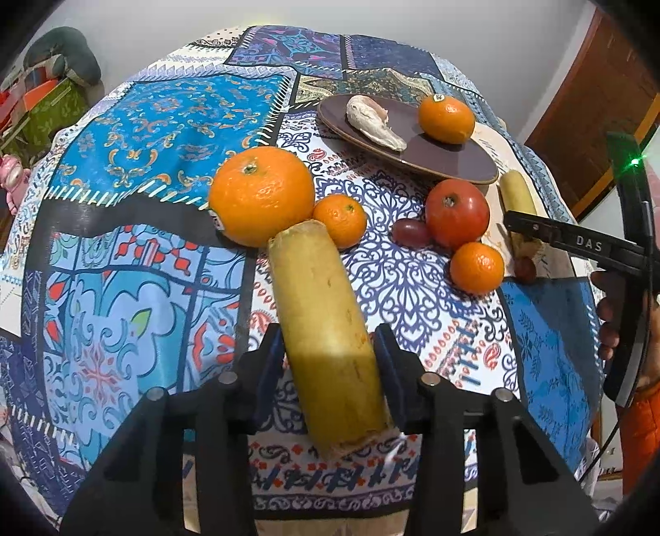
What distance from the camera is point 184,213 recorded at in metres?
0.14

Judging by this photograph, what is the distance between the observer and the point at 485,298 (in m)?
0.15

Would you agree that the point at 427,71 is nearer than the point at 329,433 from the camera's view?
No

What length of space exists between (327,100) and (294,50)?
0.796 feet

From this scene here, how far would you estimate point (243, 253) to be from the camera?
145 mm

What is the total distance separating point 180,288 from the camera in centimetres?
12.1

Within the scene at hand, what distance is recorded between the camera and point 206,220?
0.15 meters

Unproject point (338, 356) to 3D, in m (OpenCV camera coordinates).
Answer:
(0.003, 0.034, 0.092)

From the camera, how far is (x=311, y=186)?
13.8 cm

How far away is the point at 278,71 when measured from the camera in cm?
28.3

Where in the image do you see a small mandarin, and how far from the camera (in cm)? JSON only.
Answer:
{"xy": [340, 221], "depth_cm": 14.1}

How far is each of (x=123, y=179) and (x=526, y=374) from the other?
0.34 m

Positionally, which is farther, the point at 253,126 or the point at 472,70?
the point at 472,70

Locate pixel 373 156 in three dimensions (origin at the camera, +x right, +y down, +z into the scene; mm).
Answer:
(37, -95, 204)

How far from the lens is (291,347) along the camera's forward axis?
10.1 centimetres

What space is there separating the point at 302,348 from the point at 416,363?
0.147ft

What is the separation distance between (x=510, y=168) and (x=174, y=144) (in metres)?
0.38

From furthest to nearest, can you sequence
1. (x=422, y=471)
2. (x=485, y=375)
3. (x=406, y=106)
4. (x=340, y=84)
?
(x=340, y=84)
(x=406, y=106)
(x=485, y=375)
(x=422, y=471)

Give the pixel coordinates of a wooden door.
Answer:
[598,103]

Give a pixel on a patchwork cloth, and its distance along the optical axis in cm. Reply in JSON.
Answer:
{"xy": [165, 132], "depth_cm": 16.5}
